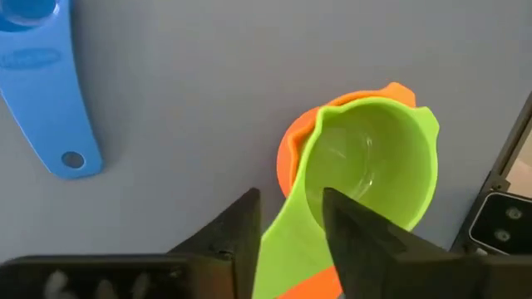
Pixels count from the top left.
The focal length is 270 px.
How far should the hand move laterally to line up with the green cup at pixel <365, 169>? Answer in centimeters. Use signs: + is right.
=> +5.1
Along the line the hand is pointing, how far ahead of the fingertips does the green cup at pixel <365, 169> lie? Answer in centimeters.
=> 5.8
